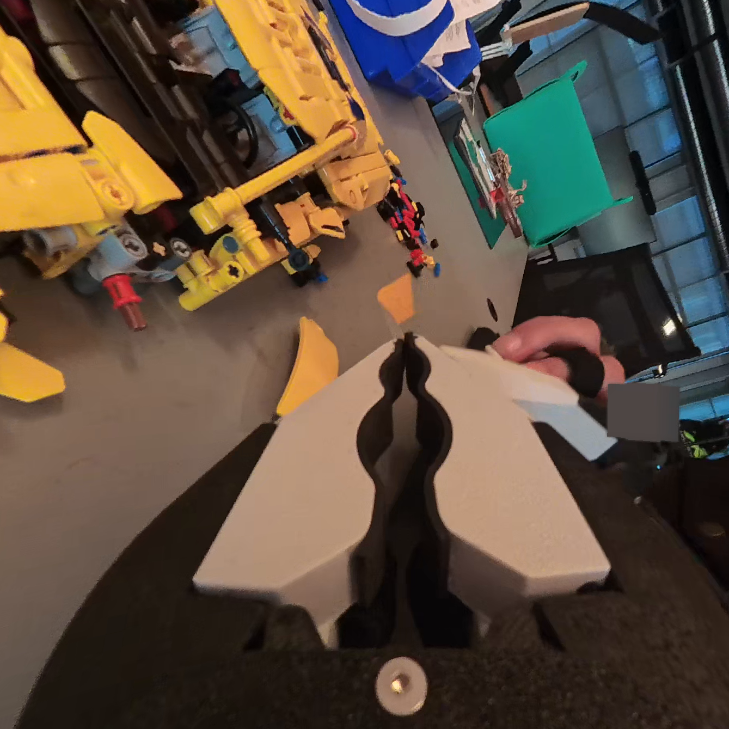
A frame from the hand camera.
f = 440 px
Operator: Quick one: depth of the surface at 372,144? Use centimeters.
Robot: Along the camera's viewing axis, the surface at 372,144 is 25.4cm out.
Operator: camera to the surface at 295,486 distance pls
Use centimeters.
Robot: Relative to the camera, the surface at 295,486 sits at a depth of 8.1cm.
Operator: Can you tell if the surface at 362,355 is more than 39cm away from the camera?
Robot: No.
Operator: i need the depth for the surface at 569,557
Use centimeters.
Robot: In this image, the depth of the surface at 569,557 is roughly 6.4cm.
